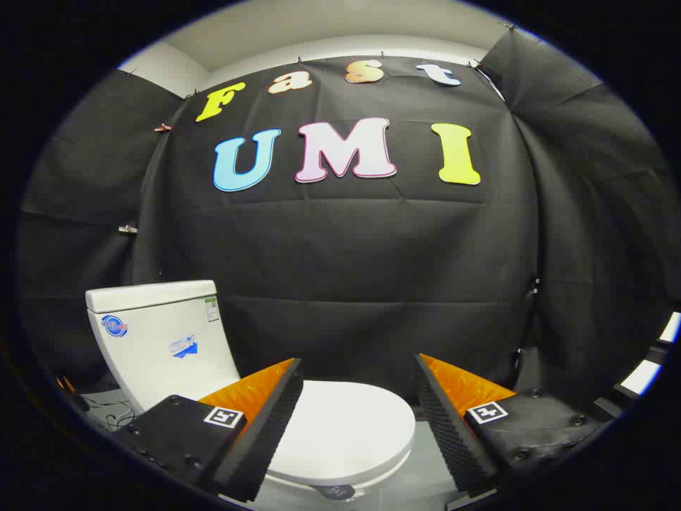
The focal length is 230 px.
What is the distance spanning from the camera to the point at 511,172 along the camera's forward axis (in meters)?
0.696

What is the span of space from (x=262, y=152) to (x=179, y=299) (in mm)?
712

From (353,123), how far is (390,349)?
98.2cm

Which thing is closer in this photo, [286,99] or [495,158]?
[495,158]

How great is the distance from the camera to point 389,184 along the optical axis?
2.477 ft

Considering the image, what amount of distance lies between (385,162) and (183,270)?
0.960 meters

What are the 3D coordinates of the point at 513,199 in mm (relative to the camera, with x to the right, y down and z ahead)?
(661, -262, 694)

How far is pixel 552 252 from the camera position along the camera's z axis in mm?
589

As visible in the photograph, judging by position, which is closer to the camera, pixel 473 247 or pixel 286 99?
pixel 473 247

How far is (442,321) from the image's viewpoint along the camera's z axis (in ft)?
2.351

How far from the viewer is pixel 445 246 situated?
725 mm

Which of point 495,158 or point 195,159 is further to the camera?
point 195,159

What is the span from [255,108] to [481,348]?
1.551 metres

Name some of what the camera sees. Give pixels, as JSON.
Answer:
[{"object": "toilet lid", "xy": [342, 429]}, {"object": "toilet tank", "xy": [162, 341]}]

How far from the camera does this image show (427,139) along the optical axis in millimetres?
743

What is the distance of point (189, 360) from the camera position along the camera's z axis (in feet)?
1.277

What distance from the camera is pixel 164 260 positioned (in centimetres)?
86.5

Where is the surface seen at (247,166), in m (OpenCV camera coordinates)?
(-0.378, -0.414, 0.826)
